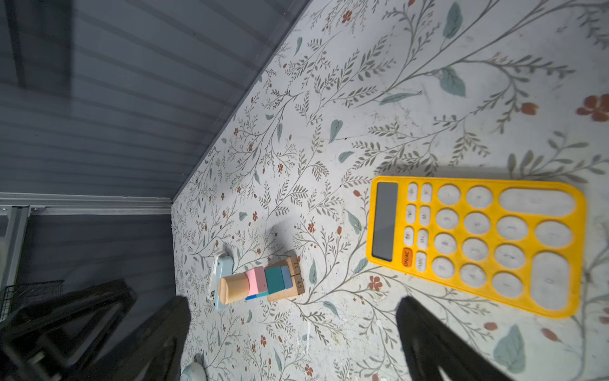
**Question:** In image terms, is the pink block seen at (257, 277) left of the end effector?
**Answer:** yes

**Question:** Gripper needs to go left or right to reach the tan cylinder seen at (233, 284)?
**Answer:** Should be left.

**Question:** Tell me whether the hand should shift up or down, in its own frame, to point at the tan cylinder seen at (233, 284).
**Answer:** Move down.

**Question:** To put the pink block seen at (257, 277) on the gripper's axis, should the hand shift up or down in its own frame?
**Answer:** The gripper should go down.

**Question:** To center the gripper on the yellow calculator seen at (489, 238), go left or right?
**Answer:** The answer is right.

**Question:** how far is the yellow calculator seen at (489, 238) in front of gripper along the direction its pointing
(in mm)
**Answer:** The yellow calculator seen at (489, 238): 66 millimeters.

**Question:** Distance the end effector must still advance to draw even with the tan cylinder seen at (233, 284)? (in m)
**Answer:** Looks like 0.127 meters.

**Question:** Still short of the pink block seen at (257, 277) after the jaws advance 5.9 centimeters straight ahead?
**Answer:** yes

